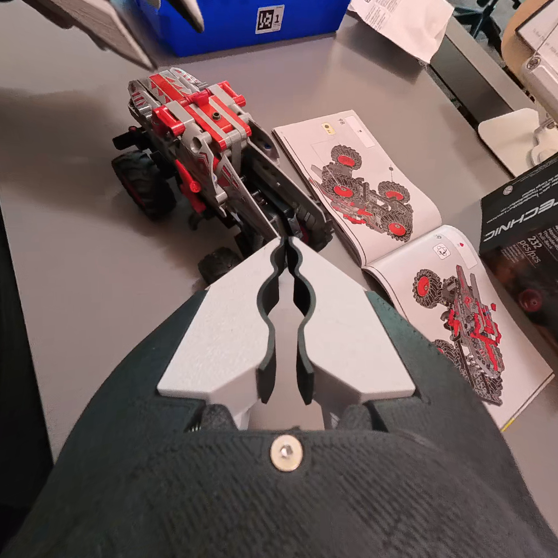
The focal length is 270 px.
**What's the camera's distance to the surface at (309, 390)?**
7.9 cm

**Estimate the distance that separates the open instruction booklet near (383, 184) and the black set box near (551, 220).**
15.9 cm

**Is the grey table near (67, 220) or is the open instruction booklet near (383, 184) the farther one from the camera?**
The open instruction booklet

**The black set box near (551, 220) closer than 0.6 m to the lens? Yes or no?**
Yes

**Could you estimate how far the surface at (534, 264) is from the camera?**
26.8 cm

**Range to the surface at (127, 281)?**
23.7 cm

